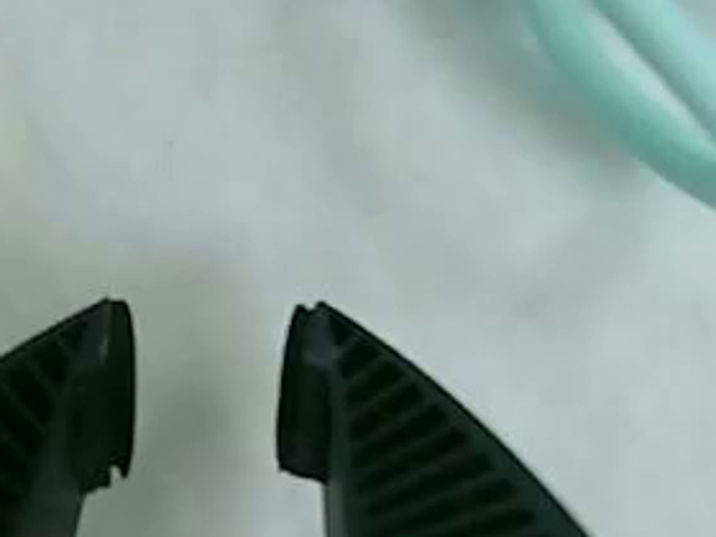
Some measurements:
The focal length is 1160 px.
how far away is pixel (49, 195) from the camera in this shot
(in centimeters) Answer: It's 16.6 centimeters away.
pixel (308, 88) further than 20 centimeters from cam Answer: No.
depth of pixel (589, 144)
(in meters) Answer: 0.191 meters or so.
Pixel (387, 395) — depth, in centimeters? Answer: About 12.1 centimeters.
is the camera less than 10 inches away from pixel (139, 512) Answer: Yes.
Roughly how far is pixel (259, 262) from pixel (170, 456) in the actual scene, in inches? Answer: They're about 1.2 inches apart.
